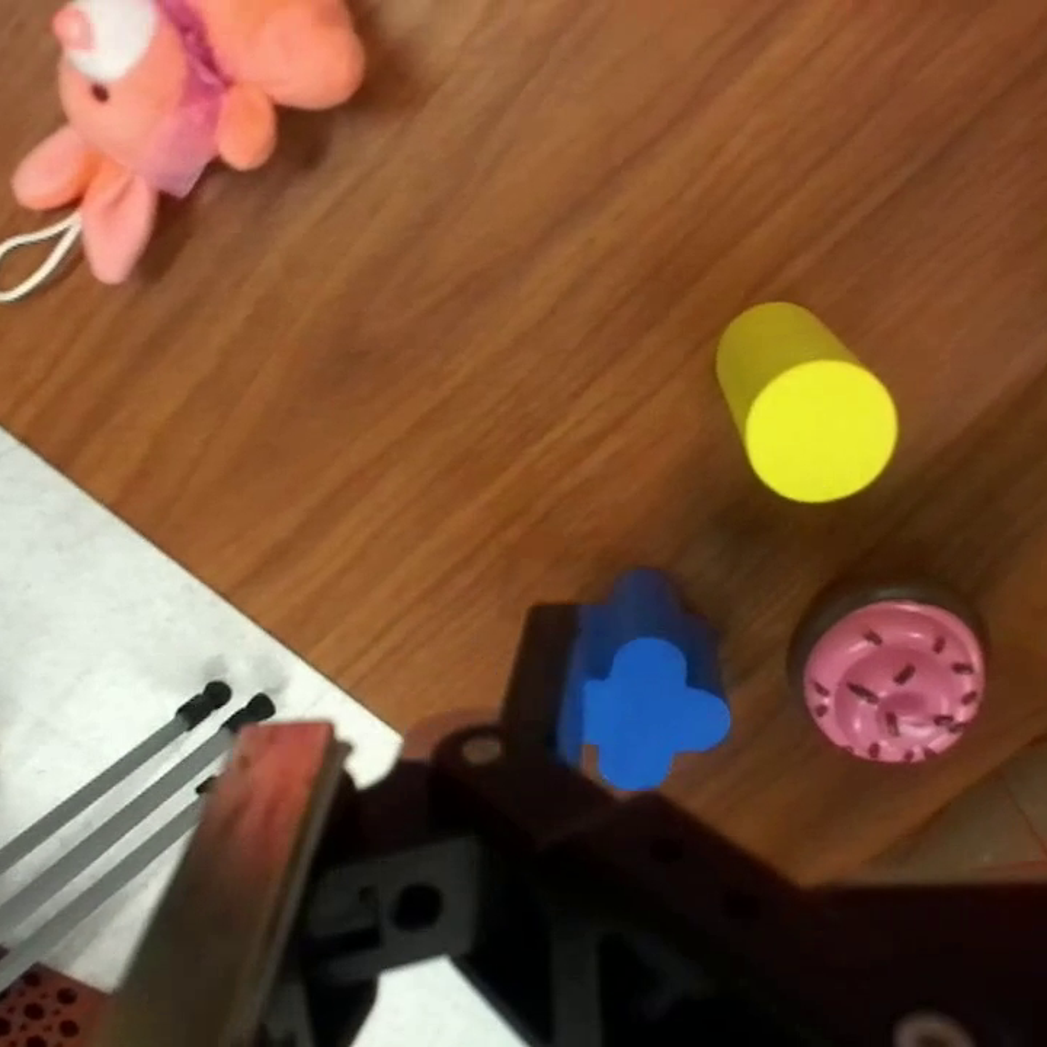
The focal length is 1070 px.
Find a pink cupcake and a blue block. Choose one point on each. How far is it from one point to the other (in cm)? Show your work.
Pink cupcake: at (895, 679), depth ≈ 24.7 cm
Blue block: at (655, 713), depth ≈ 25.6 cm
Difference across the image ≈ 5.7 cm
Depth difference = 25.6 - 24.7 = 0.9 cm
Distance = √(difference across the image² + depth difference²) = √(5.7² + 0.9²) = 5.8 cm
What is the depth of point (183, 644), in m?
1.121
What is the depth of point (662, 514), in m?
0.284
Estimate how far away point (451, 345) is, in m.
0.265
